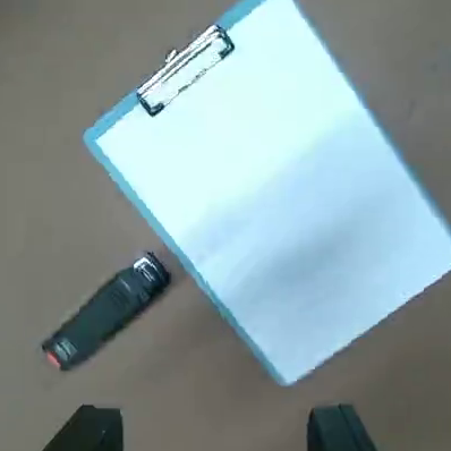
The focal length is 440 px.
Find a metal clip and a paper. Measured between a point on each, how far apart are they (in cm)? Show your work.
Metal clip: at (186, 67), depth ≈ 38.1 cm
Paper: at (266, 175), depth ≈ 40.0 cm
Difference across the image ≈ 11.5 cm
Depth difference = 40.0 - 38.1 = 1.9 cm
Distance = sqrt(difference across the image^2 + depth difference^2) = sqrt(11.5^2 + 1.9^2) = 11.7 cm
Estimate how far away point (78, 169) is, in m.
0.402
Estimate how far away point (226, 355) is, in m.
0.436
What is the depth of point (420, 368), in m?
0.438
